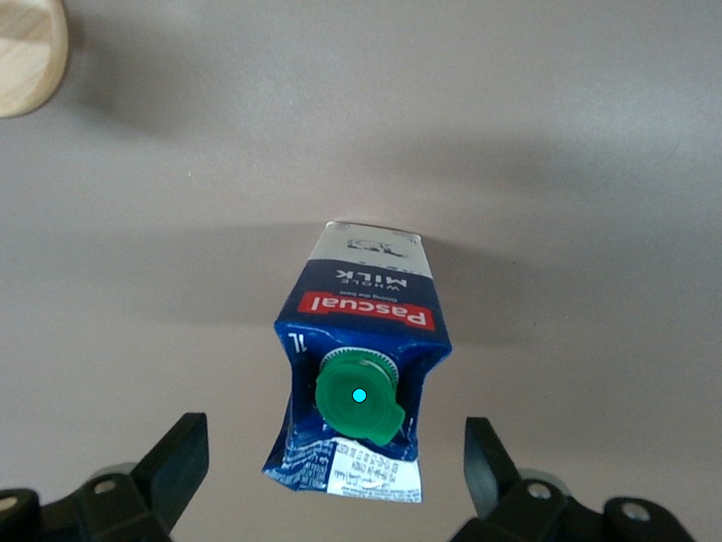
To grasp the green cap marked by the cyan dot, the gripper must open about 0.033 m.
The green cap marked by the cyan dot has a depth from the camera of 0.162 m.
